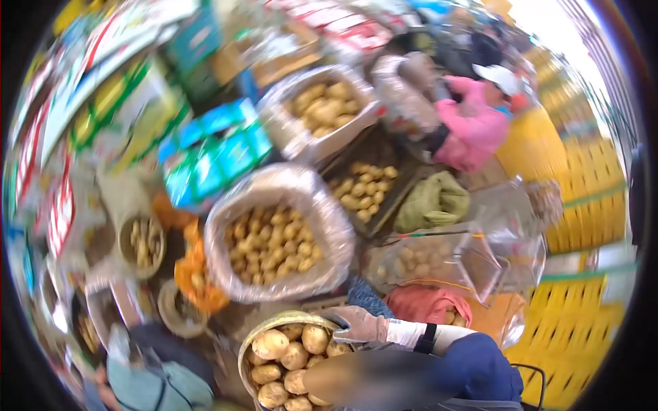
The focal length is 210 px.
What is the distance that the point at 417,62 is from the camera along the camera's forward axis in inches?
40.31

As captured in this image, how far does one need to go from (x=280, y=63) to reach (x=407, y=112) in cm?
78.6

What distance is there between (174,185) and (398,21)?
175.5cm

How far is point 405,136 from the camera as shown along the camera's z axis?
4.023ft

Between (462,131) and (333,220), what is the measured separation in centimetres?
87.5

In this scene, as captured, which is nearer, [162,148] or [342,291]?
[162,148]

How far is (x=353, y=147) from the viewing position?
1083mm

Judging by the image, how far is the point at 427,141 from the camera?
1.232 meters

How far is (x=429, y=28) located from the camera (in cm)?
124.5

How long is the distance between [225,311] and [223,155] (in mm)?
746

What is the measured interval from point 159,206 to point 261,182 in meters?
0.665

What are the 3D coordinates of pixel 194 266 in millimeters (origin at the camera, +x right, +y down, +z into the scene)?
(-574, 303, 769)

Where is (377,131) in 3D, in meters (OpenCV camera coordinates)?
(0.319, -0.397, 1.200)

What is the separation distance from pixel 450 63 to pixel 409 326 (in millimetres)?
1978

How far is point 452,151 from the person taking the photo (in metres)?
1.054

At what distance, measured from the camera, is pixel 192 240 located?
2.947ft

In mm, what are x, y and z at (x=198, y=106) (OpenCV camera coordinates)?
(-833, -609, 1130)

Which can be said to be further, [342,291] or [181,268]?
[342,291]

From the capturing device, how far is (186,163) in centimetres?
69.7

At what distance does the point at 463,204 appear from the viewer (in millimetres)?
852
